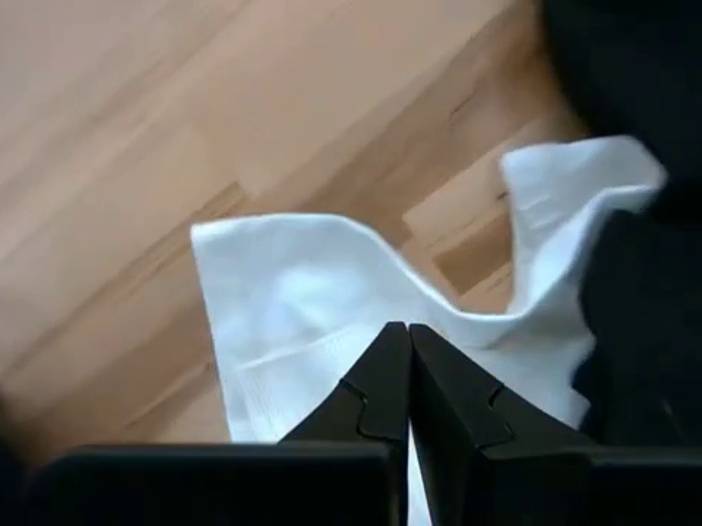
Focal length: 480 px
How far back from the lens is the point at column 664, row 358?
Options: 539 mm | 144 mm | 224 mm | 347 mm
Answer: 144 mm
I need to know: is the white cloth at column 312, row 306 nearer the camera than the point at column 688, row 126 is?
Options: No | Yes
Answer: No
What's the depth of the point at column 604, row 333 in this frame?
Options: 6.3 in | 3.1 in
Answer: 6.3 in
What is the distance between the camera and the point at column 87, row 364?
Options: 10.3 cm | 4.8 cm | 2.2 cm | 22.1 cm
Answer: 22.1 cm
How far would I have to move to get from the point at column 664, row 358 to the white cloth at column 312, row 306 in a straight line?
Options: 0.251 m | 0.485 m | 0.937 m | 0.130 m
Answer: 0.130 m
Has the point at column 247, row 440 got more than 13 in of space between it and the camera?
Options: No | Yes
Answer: No
